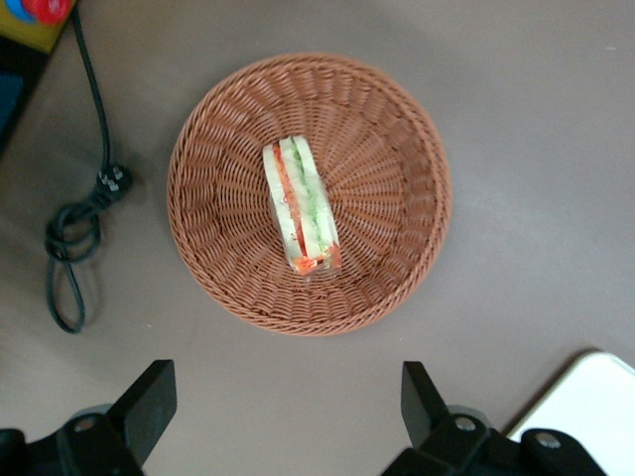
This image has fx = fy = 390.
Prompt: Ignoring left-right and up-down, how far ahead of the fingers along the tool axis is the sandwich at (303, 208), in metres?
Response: Roughly 0.202m

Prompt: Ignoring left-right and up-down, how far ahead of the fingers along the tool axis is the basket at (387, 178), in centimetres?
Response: Roughly 28.5cm

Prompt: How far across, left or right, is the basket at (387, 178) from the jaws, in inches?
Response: Right 3.5in

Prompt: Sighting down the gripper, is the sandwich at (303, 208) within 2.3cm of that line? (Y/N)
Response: N

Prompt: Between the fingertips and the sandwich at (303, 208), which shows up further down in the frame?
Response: The fingertips

